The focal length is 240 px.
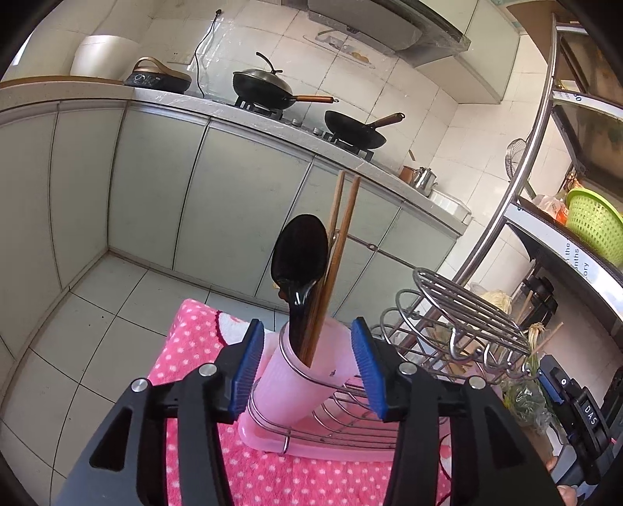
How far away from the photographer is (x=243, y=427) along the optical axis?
0.199 meters

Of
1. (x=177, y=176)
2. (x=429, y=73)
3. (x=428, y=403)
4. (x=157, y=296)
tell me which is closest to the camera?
(x=428, y=403)

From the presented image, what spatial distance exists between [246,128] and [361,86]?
85.6 cm

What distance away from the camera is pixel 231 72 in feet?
3.176

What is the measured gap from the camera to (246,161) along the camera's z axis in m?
0.758

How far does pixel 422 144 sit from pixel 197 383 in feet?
5.387

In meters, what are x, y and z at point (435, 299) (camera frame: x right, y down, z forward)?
(0.074, 0.021, 0.127)

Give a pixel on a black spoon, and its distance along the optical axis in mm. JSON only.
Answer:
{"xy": [300, 253], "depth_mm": 139}

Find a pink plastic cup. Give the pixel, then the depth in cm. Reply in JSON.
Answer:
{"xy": [300, 374], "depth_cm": 14.4}

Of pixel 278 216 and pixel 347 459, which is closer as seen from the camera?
pixel 347 459

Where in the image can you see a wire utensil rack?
(350, 413)

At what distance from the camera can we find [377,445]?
0.222 m

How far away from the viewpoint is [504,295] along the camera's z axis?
47.0 cm

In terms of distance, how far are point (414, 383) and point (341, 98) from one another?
1.443 meters

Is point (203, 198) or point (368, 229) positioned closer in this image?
point (203, 198)

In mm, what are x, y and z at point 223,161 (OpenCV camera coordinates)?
(-300, -356, 746)

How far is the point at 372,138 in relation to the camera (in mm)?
922

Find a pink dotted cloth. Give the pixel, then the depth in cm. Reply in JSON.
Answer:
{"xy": [203, 350], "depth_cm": 27.5}

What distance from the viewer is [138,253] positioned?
893mm

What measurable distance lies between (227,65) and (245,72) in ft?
1.296

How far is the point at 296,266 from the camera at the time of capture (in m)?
0.142
